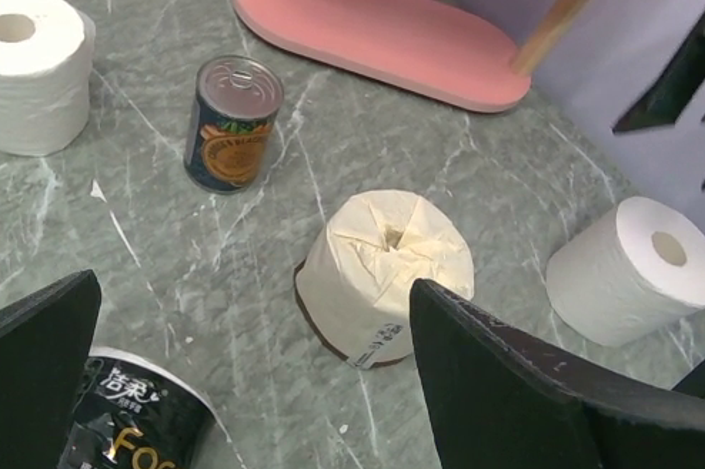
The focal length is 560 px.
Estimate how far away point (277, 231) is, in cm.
52.7
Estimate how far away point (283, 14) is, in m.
0.659
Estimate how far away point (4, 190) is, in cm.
48.2
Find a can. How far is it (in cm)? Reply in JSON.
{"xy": [230, 140], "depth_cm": 47.1}
